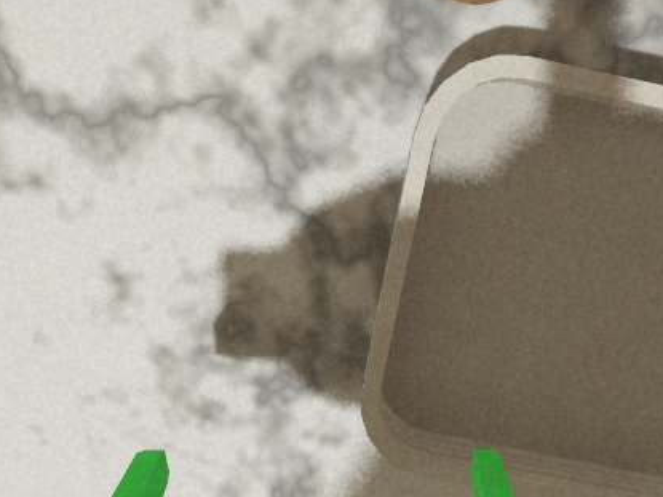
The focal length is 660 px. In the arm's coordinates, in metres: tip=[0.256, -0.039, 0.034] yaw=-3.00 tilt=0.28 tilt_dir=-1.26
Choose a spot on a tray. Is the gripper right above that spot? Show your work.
Tray: at (647, 307)
Spot straight below the gripper: (337, 390)
Error right in the image: about 0.071 m
Error up in the image: about 0.023 m
Image right, in the arm's axes = (cos(yaw), sin(yaw)) = (cos(-3.00), sin(-3.00)) = (-0.990, -0.141)
Image up, in the arm's axes = (-sin(yaw), cos(yaw)) = (0.141, -0.990)
Move = error right * image right + error up * image up = 0.071 * (-0.990, -0.141) + 0.023 * (0.141, -0.990) = (-0.067, -0.033) m
Goal = tip + move = (0.256, -0.039) + (-0.067, -0.033) = (0.189, -0.072) m
Distance to move = sqrt((-0.067)^2 + (-0.033)^2) = 0.075 m
Lined up (within 0.02 m)? 0.075 >= 0.02, so no
